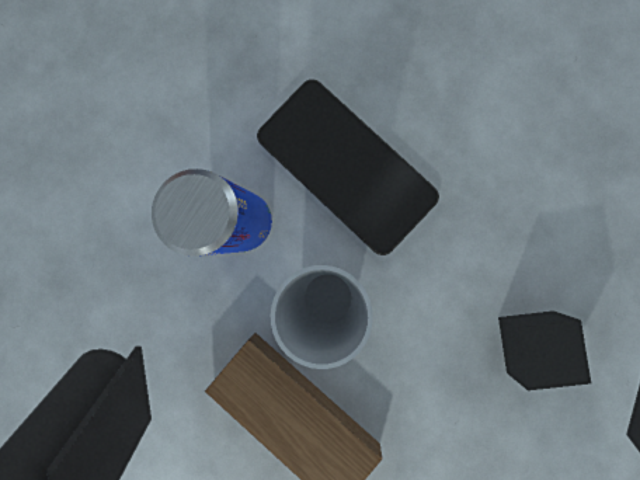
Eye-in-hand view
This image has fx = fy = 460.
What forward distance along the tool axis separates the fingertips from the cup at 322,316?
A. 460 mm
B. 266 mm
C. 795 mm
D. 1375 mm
B
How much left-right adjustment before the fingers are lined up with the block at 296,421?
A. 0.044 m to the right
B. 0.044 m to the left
B
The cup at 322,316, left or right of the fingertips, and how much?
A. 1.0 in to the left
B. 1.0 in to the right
A
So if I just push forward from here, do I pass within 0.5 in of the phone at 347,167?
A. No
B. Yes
A
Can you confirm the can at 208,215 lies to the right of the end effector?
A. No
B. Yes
A
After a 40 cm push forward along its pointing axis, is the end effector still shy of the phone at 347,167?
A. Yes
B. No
B
